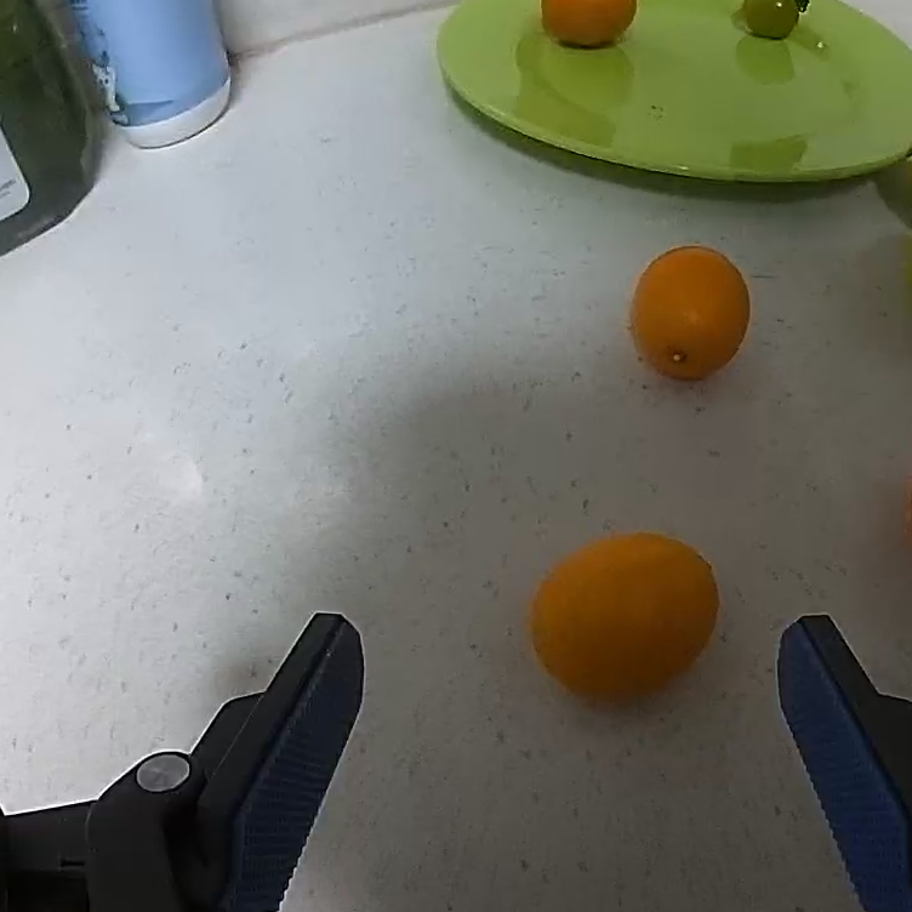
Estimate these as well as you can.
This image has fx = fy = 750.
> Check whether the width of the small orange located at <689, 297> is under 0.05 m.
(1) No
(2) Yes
(2)
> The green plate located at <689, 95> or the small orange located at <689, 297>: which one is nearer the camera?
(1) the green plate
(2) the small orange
(2)
